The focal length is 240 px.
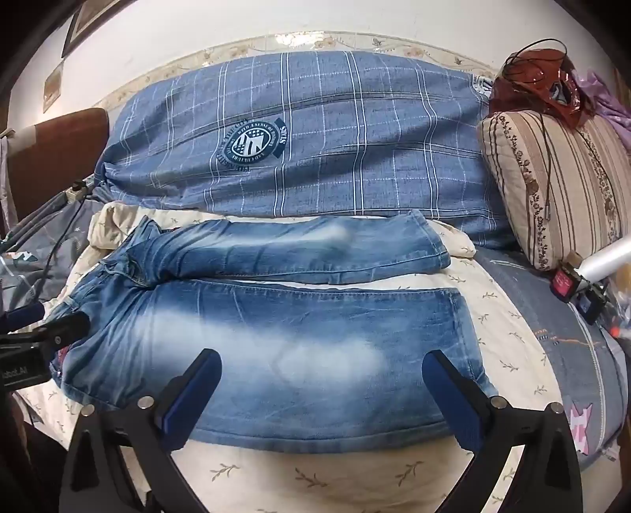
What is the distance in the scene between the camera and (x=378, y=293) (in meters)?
0.260

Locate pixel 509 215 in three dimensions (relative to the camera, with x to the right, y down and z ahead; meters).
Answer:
(0.378, -0.124, 0.367)

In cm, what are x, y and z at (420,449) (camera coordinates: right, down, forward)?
(7.4, 12.8, 13.6)

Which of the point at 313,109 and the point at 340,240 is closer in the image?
the point at 340,240

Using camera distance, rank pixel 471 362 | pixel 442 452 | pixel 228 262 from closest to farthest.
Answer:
pixel 442 452 < pixel 471 362 < pixel 228 262

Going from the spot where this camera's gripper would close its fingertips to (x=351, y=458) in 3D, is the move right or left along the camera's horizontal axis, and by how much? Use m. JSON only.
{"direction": "right", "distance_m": 0.021}

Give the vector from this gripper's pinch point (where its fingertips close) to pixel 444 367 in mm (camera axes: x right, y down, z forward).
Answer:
(48, 0, -46)

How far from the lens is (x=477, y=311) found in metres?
0.253

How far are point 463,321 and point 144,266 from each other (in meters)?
0.401

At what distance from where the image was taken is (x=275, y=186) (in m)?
0.459

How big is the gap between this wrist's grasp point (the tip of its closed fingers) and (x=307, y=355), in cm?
8.9

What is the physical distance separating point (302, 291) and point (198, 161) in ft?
1.303

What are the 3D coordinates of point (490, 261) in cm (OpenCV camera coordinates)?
(28.6, -2.6, 33.7)

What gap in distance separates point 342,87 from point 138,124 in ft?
1.730

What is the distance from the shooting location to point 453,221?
44.0 centimetres

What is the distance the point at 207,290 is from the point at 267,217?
0.768 feet

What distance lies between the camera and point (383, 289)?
0.281m

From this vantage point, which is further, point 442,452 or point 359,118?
point 359,118

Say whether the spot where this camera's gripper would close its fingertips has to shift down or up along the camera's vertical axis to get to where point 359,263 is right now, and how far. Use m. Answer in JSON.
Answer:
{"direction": "up", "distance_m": 0.055}

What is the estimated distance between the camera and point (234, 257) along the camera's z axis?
290mm

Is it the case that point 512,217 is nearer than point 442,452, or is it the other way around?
point 442,452

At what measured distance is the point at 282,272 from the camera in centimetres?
29.7

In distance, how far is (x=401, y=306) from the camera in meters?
0.245

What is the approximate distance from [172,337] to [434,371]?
0.247 metres

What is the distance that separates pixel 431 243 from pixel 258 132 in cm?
41.7

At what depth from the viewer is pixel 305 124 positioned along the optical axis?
0.440 meters

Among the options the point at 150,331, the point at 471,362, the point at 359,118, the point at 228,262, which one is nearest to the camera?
the point at 471,362
